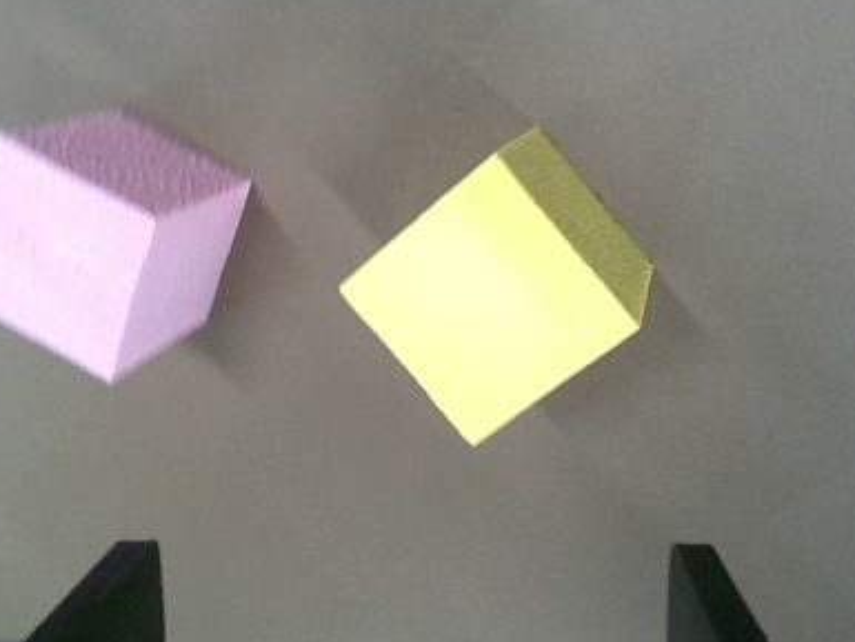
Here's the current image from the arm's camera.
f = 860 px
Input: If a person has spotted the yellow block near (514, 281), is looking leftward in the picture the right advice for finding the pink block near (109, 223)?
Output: yes
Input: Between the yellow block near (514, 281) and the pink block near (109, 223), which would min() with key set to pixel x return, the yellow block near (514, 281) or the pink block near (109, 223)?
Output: the pink block
